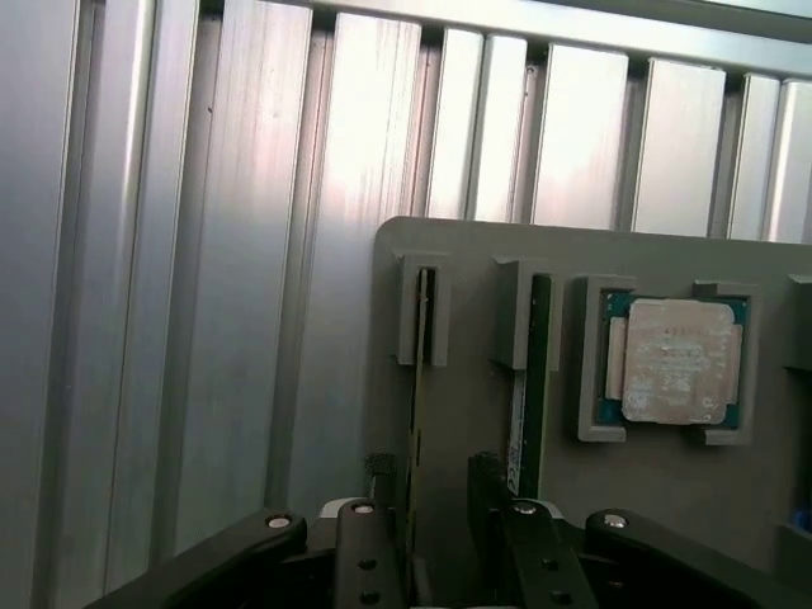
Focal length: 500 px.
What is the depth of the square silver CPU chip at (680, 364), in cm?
17.3
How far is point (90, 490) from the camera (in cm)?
18.0
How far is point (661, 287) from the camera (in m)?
0.18
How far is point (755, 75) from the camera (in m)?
0.19
